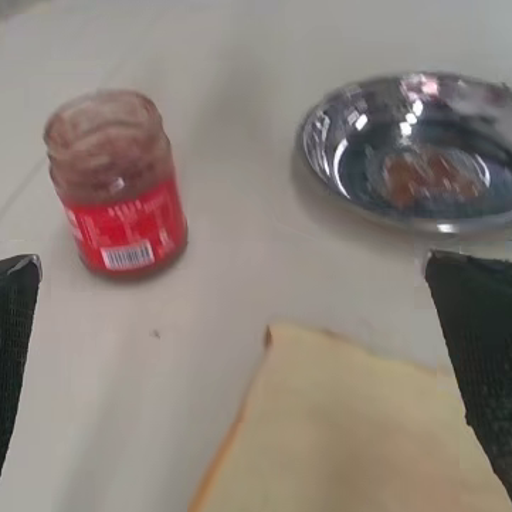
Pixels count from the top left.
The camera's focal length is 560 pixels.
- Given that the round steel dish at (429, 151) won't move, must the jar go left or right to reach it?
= right
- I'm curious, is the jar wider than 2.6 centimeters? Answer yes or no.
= Yes
